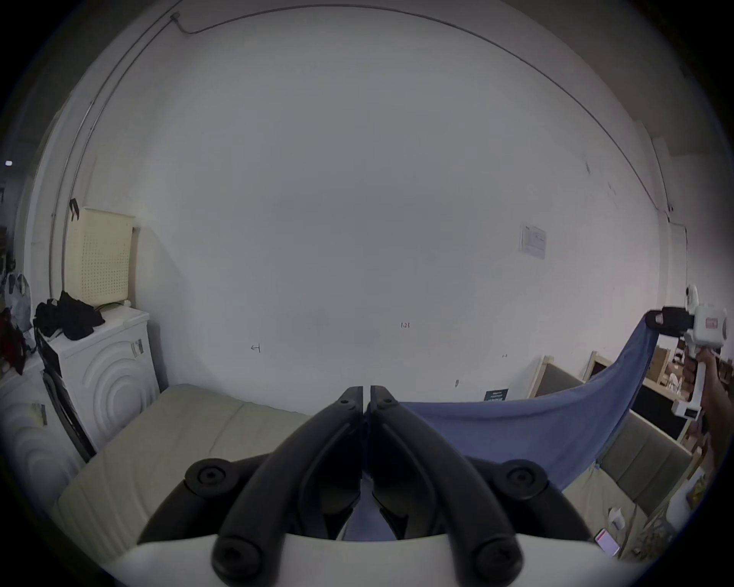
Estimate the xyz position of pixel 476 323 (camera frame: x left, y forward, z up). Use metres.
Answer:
(-0.522, 0.949, -0.139)

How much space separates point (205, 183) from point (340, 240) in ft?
2.40

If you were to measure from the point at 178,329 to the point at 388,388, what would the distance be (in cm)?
110.3

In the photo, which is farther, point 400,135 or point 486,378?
point 486,378

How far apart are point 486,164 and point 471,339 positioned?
2.865 feet

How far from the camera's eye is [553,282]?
96.9 cm

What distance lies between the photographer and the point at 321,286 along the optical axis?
86.4 centimetres

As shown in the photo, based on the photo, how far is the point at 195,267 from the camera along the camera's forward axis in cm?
80.1

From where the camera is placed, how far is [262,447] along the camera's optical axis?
602mm

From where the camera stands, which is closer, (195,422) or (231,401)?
(195,422)

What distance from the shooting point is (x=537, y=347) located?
101.3 centimetres

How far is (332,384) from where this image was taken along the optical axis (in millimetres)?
924

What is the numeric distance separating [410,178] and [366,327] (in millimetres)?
668

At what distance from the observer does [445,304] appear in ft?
3.02

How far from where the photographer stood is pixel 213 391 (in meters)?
0.88

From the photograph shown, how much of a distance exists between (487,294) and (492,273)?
100 millimetres

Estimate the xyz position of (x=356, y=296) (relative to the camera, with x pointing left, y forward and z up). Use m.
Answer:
(0.045, 0.882, -0.009)

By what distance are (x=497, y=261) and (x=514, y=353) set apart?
531mm

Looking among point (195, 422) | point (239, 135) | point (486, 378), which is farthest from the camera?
point (486, 378)

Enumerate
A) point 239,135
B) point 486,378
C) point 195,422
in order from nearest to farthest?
point 195,422 → point 239,135 → point 486,378

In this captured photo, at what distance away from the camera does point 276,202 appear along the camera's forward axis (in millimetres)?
801

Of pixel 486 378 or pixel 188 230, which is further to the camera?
pixel 486 378

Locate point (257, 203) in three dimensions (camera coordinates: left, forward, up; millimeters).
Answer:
(465, 793, 383)
